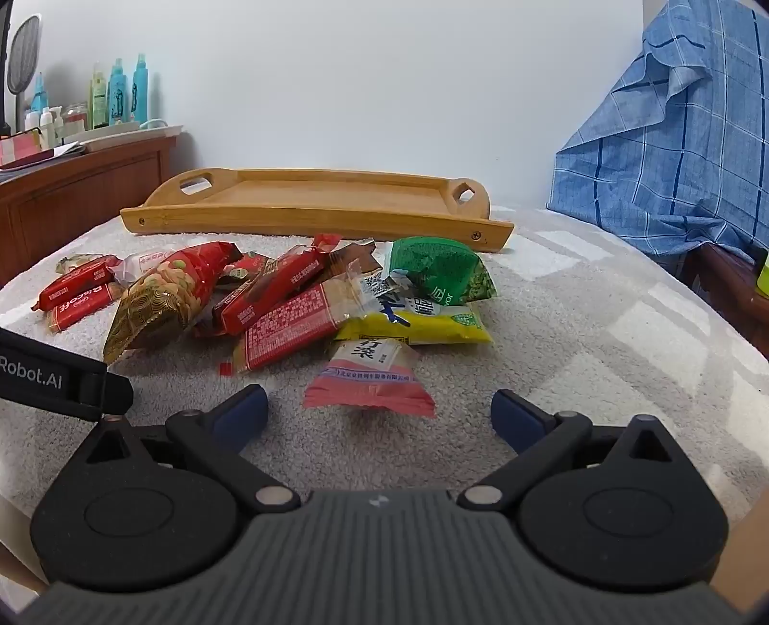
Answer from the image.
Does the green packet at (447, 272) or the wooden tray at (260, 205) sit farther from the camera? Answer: wooden tray
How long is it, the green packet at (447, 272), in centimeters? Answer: 6.3
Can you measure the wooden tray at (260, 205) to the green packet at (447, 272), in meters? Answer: 0.183
